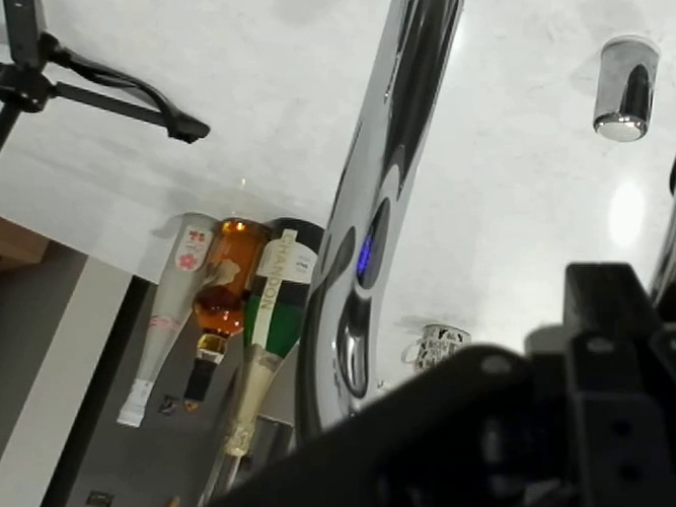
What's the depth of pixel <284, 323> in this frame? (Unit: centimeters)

Pixel <284, 323> lies at roughly 103.0 cm from the camera.

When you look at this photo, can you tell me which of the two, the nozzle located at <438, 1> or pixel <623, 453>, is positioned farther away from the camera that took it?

Of the nozzle located at <438, 1> and pixel <623, 453>, the camera is farther from the nozzle located at <438, 1>.

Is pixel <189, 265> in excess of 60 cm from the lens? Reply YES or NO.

YES

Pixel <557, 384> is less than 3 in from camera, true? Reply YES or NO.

NO

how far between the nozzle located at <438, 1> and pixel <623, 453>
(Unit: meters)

The real-world distance between the nozzle located at <438, 1> and pixel <623, 453> is approximately 0.324 m.

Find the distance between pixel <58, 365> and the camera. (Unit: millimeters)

The distance between the lens and pixel <58, 365> is 2576 mm.

